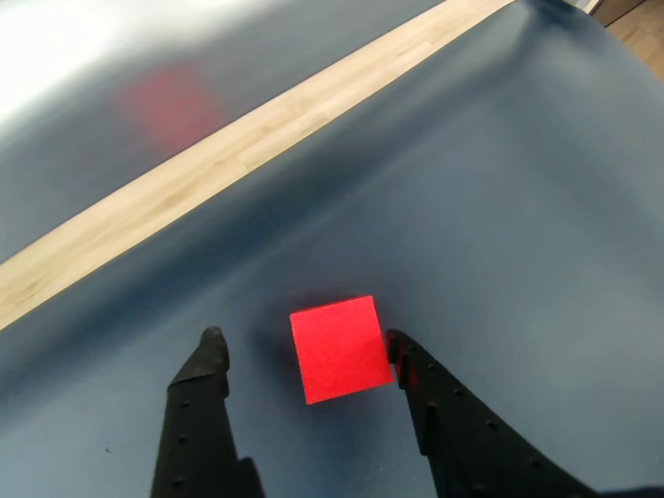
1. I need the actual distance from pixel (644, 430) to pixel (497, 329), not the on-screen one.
~8.0 cm.
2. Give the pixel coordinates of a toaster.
Not in this picture.
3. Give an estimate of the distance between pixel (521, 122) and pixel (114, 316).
~18.3 cm.
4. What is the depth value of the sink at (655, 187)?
Not found.
